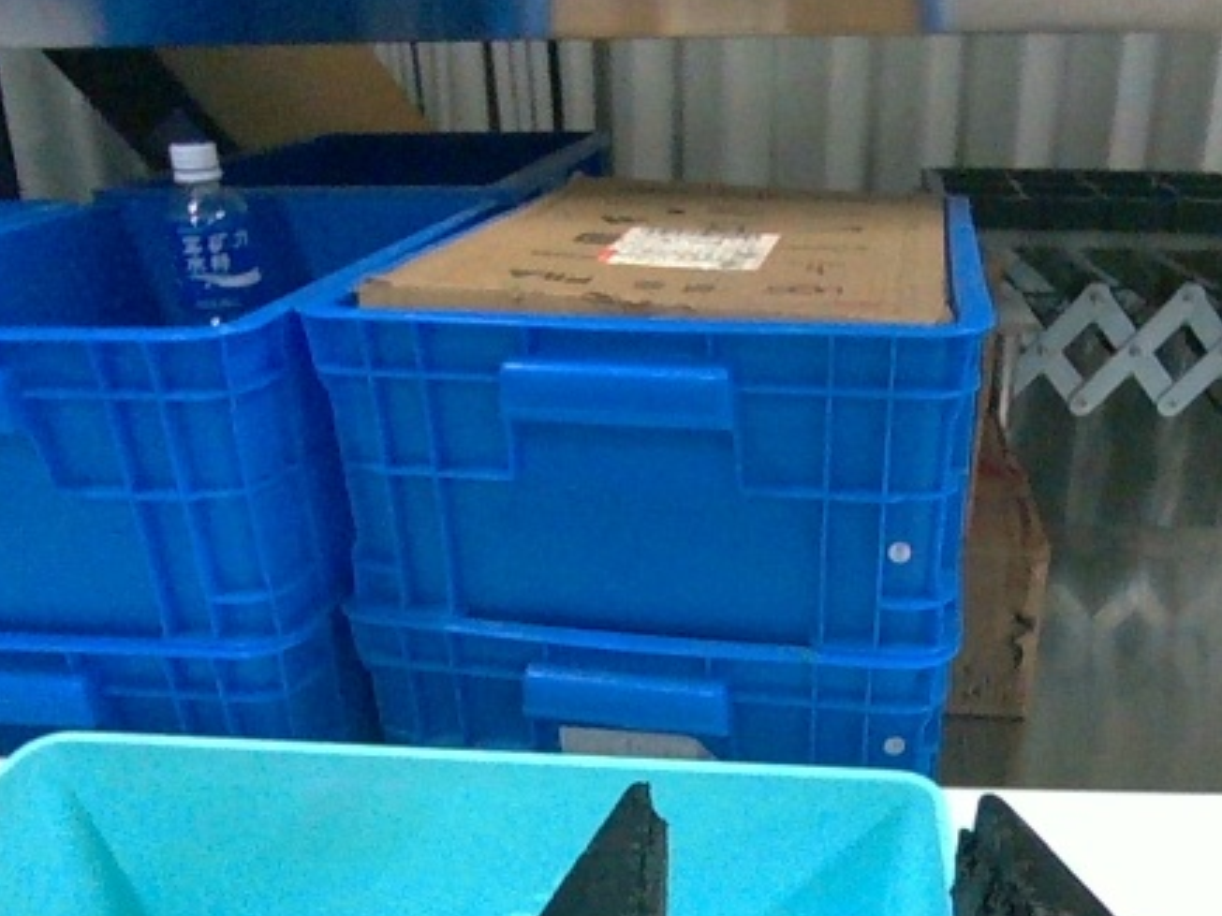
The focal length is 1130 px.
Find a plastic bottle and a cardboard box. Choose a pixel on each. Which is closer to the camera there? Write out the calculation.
Plastic bottle: at (198, 229), depth ≈ 78.1 cm
Cardboard box: at (675, 251), depth ≈ 66.3 cm
Compare the depths: 66.3 < 78.1
Closer to the camera: cardboard box
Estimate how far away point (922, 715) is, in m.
0.550
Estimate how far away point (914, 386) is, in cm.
48.5
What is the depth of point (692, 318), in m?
0.512
